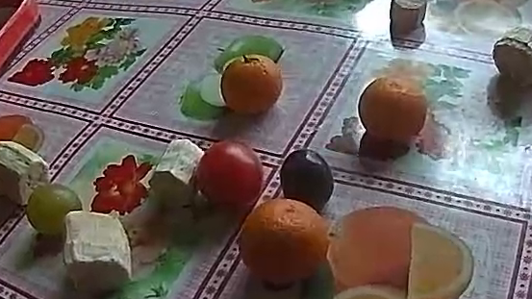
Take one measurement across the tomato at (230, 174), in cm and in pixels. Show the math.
Real span ~ 3.0 cm
Endpoints: (207, 198), (253, 152)
Span in pixels = sqrt((253 - 207)**2 + (198 - 152)**2) = 65 px
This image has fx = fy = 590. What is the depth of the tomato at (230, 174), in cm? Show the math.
Distance = focal length * real span / span in pixels = 590 * 3.0 / 65 = 27.2 cm
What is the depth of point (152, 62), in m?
0.377
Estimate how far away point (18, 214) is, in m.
0.281
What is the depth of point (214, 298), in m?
0.242
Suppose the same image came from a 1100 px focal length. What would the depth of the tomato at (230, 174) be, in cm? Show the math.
Distance = focal length * real span / span in pixels = 1100 * 3.0 / 65 = 50.8 cm
